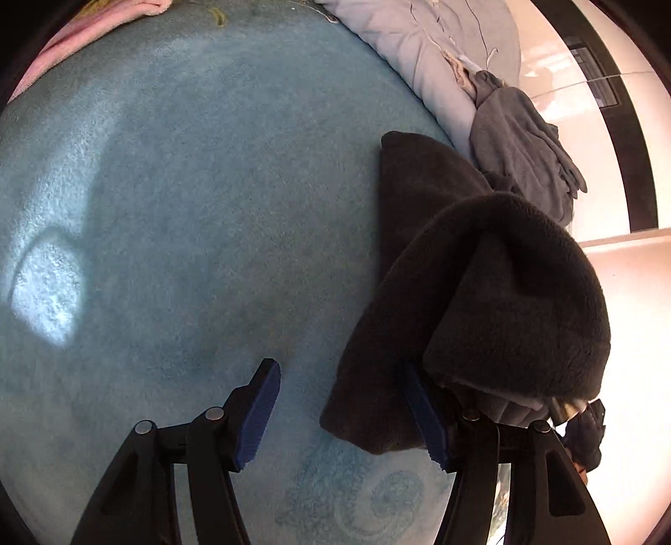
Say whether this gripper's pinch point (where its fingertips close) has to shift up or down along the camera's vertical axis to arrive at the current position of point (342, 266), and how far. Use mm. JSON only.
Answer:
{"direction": "up", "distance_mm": 51}

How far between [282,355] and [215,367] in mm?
34

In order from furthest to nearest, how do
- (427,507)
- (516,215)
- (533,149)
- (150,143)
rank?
(533,149)
(427,507)
(150,143)
(516,215)

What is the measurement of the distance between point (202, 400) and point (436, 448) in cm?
9.9

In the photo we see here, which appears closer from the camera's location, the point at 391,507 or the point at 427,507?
the point at 391,507

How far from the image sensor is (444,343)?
0.08 meters

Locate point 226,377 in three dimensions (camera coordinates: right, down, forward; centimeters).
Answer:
(-5.3, 3.9, 10.8)

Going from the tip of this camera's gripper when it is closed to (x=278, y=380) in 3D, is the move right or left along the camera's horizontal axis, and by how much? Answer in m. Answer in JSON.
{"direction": "left", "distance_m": 0.027}

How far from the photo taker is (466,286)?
0.08 metres

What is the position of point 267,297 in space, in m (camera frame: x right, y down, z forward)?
(-0.036, 0.002, 0.124)

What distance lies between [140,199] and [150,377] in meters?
0.08

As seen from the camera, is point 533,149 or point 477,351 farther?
point 533,149

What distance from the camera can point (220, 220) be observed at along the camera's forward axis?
11.3cm

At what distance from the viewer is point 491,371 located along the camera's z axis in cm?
6.4

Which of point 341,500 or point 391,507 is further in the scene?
point 391,507

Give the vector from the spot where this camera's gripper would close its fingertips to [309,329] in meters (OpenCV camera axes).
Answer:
(-0.016, -0.016, 0.005)

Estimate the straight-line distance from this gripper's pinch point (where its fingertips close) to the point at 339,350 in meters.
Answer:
0.01

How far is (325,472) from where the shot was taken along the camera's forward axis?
12.9cm

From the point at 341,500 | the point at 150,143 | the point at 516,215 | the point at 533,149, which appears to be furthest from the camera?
the point at 533,149

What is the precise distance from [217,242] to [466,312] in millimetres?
110

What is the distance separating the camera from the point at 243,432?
0.07 meters

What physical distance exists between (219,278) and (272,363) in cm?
4.7

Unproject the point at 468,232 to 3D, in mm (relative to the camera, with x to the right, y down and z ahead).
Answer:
(44, -21, 79)

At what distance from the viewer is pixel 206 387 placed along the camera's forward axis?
0.334 feet

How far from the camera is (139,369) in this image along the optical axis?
8.4 centimetres

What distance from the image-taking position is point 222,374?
107 millimetres

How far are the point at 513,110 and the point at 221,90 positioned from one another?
389 mm
